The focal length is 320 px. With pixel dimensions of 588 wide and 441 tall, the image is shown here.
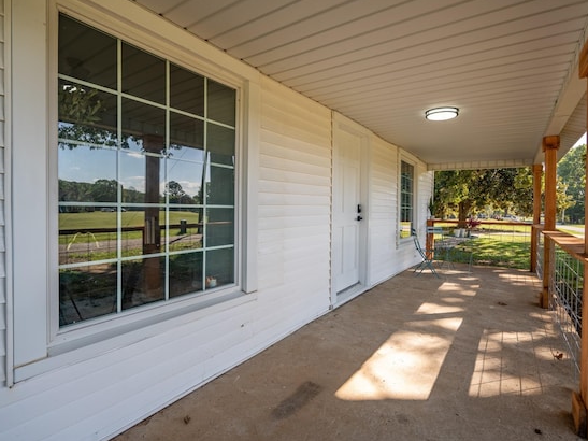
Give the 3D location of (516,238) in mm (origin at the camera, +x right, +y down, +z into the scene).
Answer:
(8857, 694, 12496)

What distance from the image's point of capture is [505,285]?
16.5ft

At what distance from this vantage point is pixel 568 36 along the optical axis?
6.28 feet

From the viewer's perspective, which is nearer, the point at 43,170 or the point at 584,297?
the point at 43,170

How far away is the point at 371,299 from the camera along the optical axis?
4.21m

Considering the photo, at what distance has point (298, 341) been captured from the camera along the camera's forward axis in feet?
9.58

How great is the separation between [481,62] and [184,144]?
7.35 feet

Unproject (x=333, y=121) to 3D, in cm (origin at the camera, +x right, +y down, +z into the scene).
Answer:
(47, -117, 371)

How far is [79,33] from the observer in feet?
5.42

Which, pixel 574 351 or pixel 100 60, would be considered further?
pixel 574 351

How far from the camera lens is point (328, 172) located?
12.0 ft

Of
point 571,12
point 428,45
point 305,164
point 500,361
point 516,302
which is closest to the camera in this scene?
point 571,12

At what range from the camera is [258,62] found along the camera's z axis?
2480 mm

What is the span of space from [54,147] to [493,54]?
9.04 feet

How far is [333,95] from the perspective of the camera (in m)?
3.16

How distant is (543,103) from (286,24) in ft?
9.48

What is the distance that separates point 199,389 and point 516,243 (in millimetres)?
12314

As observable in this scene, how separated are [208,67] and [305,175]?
1.40m

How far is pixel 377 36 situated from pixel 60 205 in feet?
6.74

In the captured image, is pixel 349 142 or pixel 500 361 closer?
pixel 500 361

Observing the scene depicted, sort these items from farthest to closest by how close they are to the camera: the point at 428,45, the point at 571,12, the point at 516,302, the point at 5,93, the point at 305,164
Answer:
the point at 516,302
the point at 305,164
the point at 428,45
the point at 571,12
the point at 5,93

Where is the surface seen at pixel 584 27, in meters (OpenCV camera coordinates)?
(1.69, -1.12, 1.80)

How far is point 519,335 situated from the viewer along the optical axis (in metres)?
3.09
